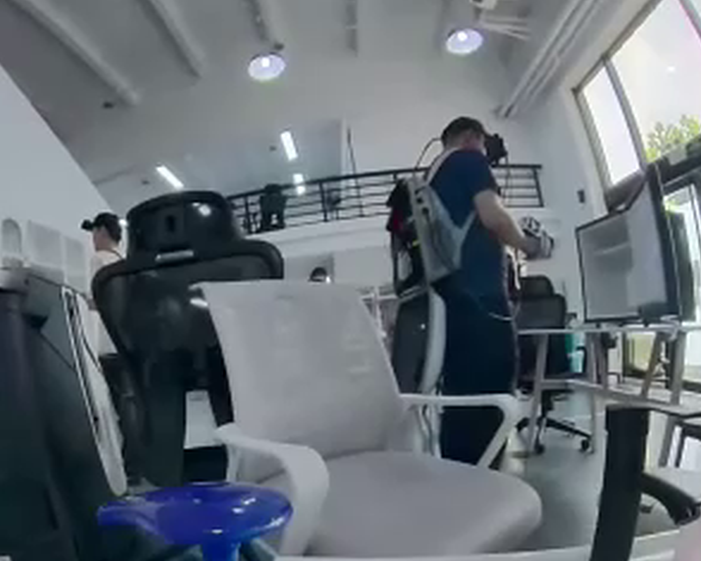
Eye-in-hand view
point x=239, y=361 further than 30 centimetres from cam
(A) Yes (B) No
A
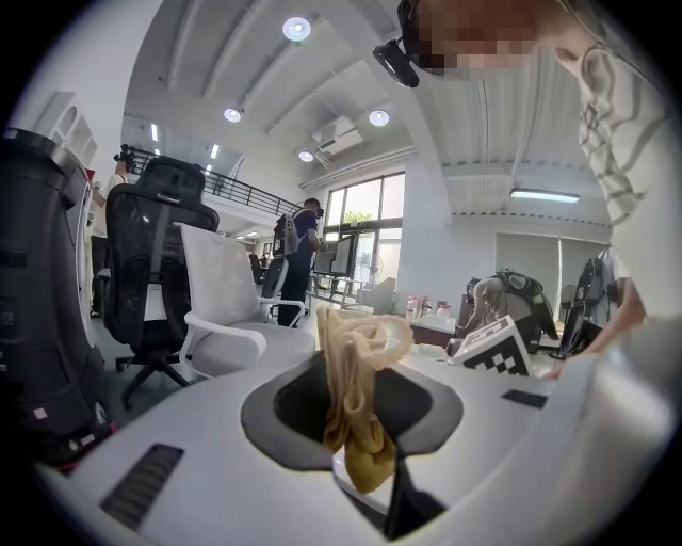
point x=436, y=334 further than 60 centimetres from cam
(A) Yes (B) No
A
